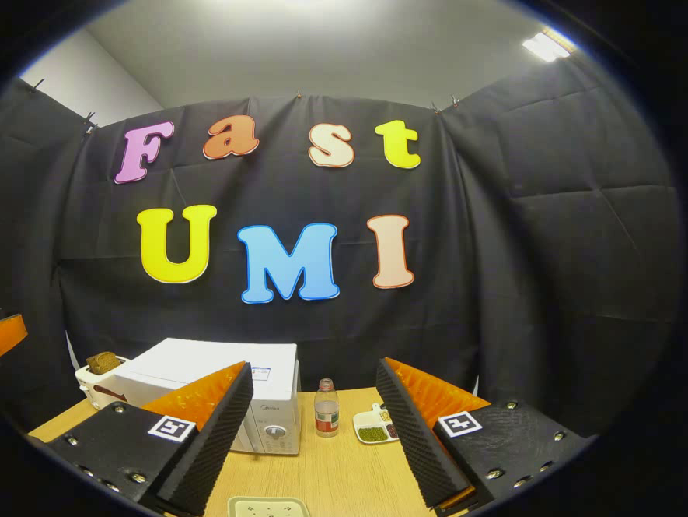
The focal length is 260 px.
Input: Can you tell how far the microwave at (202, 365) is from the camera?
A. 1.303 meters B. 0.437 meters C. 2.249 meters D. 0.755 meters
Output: B.
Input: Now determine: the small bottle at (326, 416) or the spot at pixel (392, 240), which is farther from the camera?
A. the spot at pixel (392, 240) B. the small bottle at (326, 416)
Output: A.
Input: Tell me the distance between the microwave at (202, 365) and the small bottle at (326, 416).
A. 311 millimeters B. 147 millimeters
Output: A.
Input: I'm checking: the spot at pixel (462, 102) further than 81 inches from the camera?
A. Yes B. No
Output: B.
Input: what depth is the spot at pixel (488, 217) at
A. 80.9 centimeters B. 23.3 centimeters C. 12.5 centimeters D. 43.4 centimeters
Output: A.
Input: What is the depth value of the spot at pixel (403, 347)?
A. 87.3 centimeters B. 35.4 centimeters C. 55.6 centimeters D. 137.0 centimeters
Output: A.
